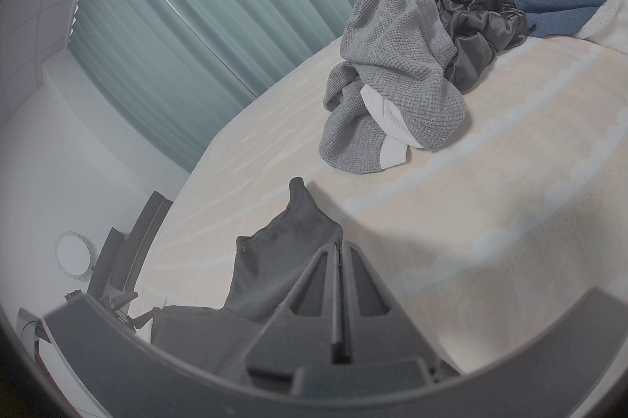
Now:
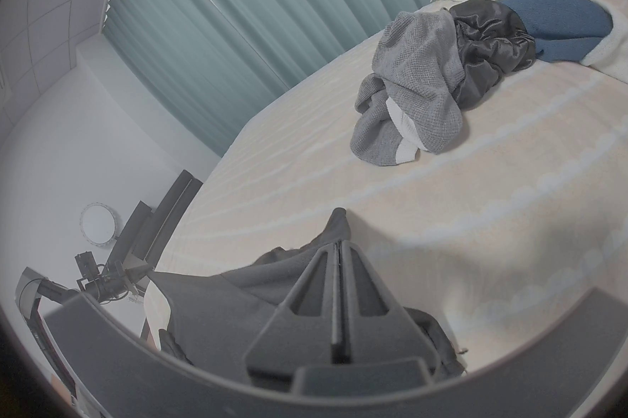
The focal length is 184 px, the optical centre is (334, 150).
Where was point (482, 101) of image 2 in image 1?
[478, 82]
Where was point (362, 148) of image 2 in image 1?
[335, 152]
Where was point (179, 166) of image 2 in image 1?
[149, 188]
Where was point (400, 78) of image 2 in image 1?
[377, 55]
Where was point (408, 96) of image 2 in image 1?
[390, 78]
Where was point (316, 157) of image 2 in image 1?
[281, 168]
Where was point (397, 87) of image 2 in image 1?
[374, 69]
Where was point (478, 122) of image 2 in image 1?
[479, 106]
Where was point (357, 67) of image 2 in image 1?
[325, 66]
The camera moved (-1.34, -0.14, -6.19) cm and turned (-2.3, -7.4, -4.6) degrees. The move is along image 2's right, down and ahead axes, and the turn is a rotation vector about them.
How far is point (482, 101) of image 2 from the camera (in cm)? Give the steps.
Match in image 1: (478, 82)
Lens distortion: too large to triangulate
Depth by eye ≈ 20.5 cm
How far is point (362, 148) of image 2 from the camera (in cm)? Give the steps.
Match in image 1: (335, 152)
Lens distortion: small
Corrected for the turn = (335, 152) rotated by (2.3, 7.4, 4.6) degrees = (359, 146)
Parallax in x = 359 - 362 = -3 px, too small to triangulate
Depth by eye ≈ 27.1 cm
